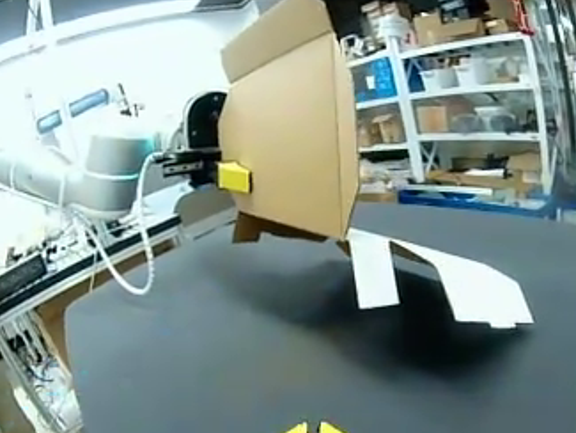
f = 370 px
Which is further into the scene, the point at x=429, y=318 or the box at x=295, y=119?
The point at x=429, y=318
From this vantage point, how far off is the point at x=289, y=68?
Roughly 0.279 m
I'm wondering how far the point at x=289, y=68 is from the box at x=295, y=119.
Roughly 0.043 m
What's the camera depth reading for the point at x=48, y=128?
Roughly 1.545 m
The point at x=454, y=194 or the point at x=206, y=300: which one is farther away from the camera?
The point at x=454, y=194
What is the depth value of the point at x=298, y=25?
Roughly 0.249 m
Please report the distance between the lens and the point at x=394, y=36.
Roughly 2.812 m
